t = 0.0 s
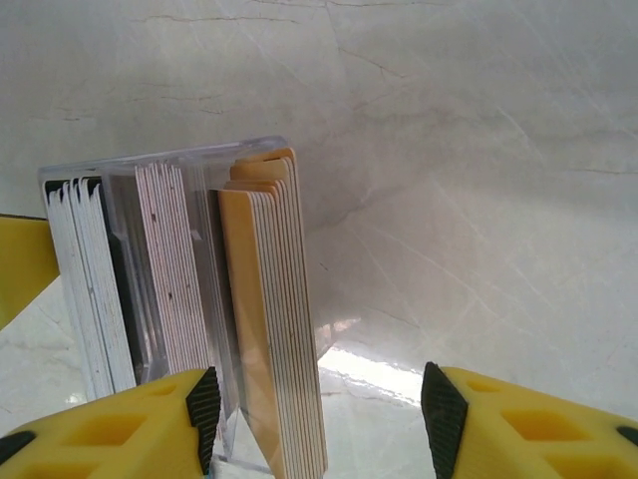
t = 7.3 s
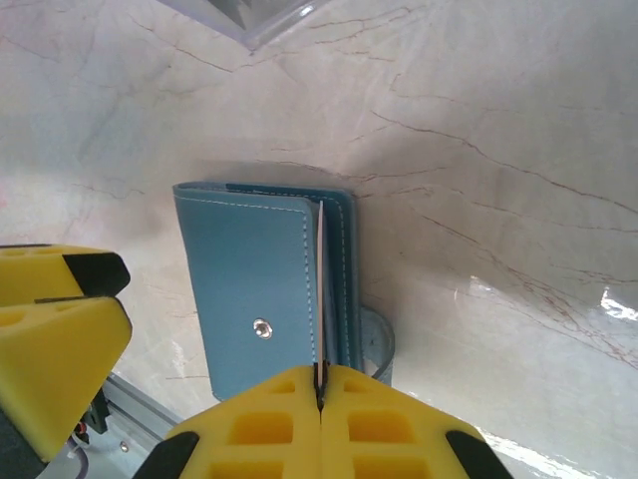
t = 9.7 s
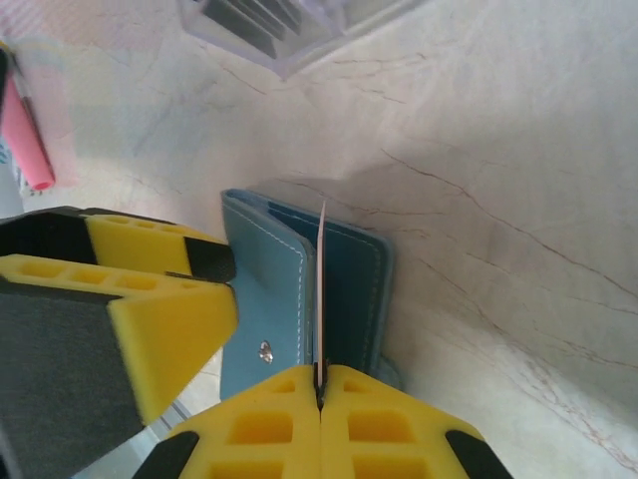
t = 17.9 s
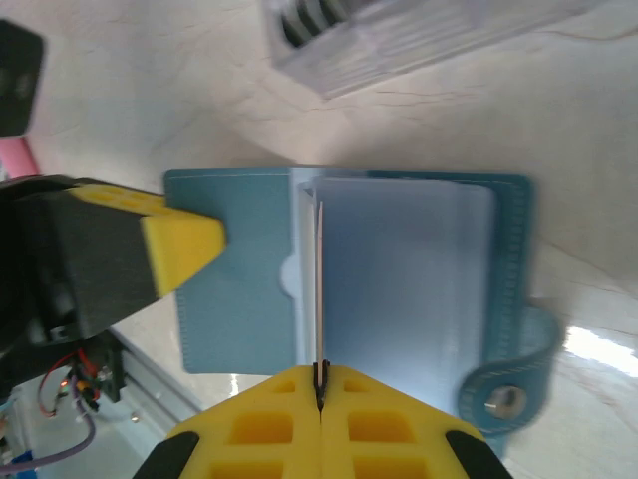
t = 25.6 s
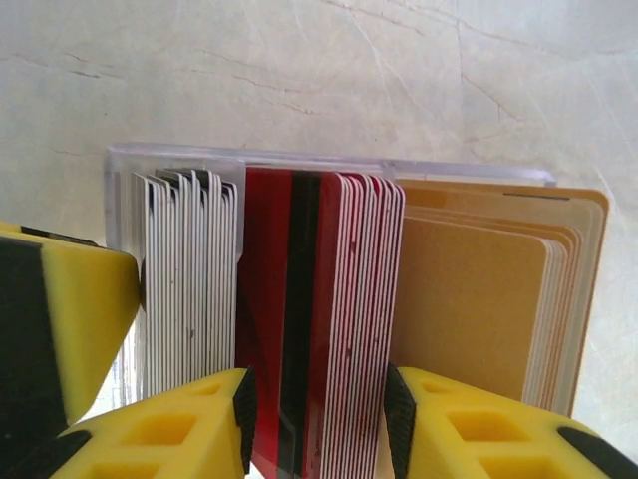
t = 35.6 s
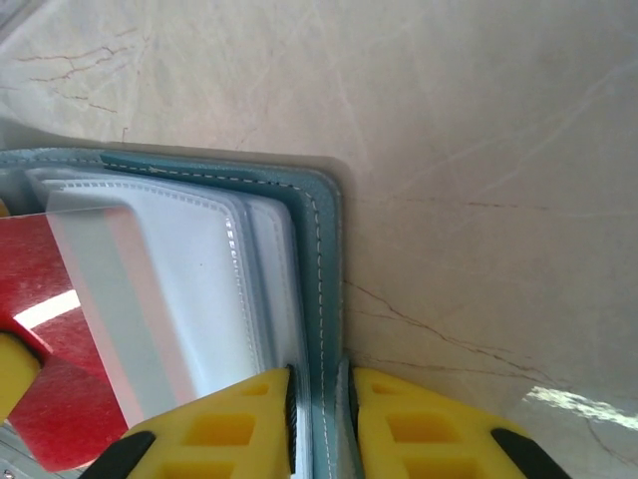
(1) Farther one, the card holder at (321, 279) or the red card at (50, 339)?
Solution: the red card
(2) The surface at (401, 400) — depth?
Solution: 0.072 metres
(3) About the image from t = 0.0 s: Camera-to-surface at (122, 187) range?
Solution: 0.119 metres
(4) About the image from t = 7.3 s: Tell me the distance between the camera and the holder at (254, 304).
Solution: 0.144 metres
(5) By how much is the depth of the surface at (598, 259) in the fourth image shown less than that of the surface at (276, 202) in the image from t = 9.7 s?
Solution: 0.039 metres
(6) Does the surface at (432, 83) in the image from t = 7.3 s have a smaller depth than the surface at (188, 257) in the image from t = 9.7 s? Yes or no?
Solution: yes
